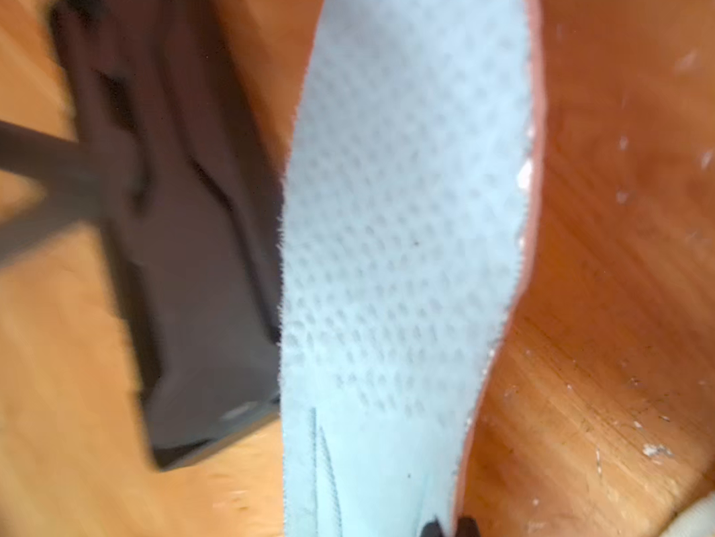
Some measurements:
Looking at this photo, what's the depth of the spot at pixel 610,126?

147mm

How much distance separates the camera from the spot at pixel 293,246?

130mm

How far is the spot at pixel 355,478 from where the picture was taken?

114mm

